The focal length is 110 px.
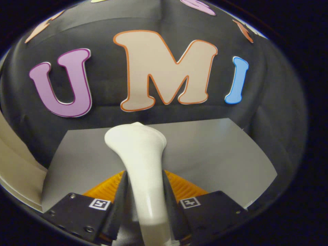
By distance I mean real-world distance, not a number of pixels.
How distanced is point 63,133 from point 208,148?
566 mm

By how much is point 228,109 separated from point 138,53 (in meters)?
0.53

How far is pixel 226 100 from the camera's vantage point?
0.50 meters

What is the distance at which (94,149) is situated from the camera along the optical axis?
0.19m

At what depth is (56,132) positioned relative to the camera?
0.34 metres

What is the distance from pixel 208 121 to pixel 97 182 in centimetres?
34.7

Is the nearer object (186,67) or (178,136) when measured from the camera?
(178,136)

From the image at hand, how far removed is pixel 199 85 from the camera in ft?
1.31

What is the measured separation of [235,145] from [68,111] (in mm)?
569

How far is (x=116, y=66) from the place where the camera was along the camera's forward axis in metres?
0.28

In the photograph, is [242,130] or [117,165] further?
[242,130]

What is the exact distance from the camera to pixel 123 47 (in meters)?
0.24

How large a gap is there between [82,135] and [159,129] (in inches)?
7.71

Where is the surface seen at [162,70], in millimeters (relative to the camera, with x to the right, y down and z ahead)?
(0, -192, 320)

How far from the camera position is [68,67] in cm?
20.2

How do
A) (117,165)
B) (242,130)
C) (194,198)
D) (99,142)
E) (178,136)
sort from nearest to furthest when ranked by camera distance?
1. (194,198)
2. (117,165)
3. (99,142)
4. (178,136)
5. (242,130)

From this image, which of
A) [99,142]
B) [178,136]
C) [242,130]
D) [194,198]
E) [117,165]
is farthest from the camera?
[242,130]

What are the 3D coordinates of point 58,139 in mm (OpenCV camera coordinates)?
(-514, 87, 361)

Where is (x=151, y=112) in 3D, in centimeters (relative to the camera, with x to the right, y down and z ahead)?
(-4.7, -4.6, 42.3)

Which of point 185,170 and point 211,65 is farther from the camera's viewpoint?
point 211,65

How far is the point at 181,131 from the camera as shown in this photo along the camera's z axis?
0.28 m

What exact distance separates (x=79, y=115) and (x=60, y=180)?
0.31m

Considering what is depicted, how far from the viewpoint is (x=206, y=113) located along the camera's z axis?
519 mm
